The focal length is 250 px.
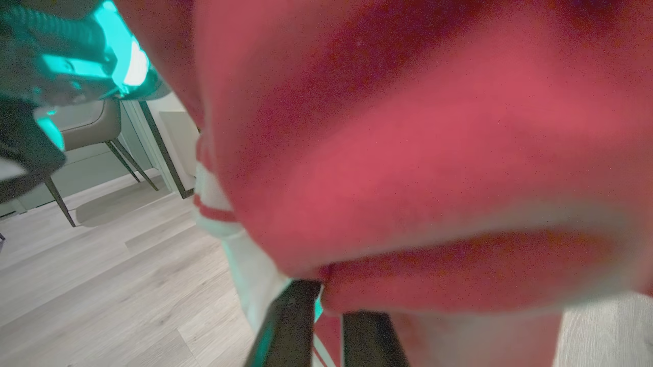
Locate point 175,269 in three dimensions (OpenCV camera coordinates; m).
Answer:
(-0.560, 0.318, 0.948)

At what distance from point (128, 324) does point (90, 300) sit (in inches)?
9.55

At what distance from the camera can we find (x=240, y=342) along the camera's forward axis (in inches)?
25.79

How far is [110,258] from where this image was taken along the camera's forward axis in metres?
1.05

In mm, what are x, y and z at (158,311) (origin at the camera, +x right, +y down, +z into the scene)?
(-519, 396, 785)

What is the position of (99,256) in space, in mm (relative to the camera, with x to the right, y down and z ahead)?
(-976, 312, 1079)

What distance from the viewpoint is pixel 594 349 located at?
531 millimetres

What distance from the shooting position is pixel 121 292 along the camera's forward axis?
87.5 centimetres

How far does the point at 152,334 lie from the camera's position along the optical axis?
717 millimetres

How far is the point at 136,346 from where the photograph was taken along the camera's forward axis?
0.69m

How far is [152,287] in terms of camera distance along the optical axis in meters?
0.88

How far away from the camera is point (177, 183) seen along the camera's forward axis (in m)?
1.51

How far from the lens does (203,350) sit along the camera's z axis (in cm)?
64.9
